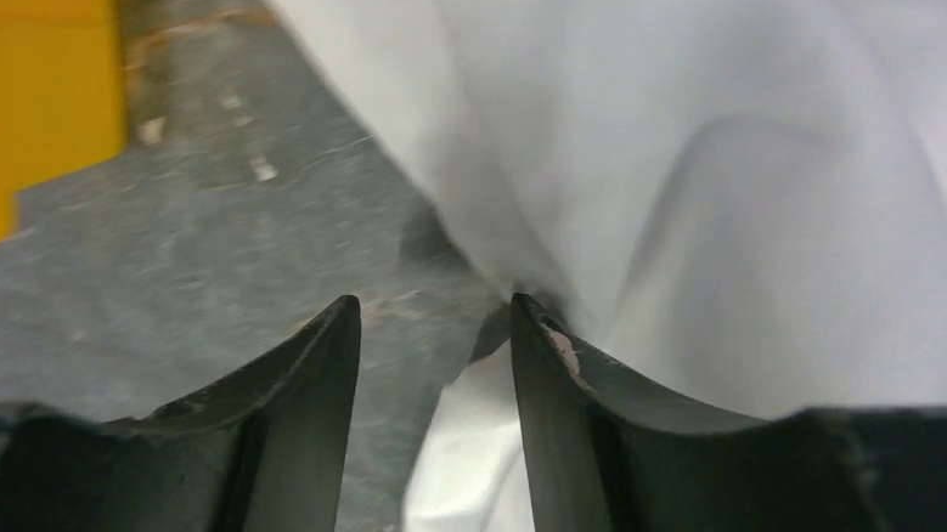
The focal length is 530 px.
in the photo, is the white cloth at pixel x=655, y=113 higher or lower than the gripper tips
higher

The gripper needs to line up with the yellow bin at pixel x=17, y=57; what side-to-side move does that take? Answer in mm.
112mm left

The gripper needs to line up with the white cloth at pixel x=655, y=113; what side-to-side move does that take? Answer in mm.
54mm right

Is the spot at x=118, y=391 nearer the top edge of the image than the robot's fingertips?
no

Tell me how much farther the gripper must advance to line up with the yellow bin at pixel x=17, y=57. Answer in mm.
48mm

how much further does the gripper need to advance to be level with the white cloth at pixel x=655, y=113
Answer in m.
0.02m

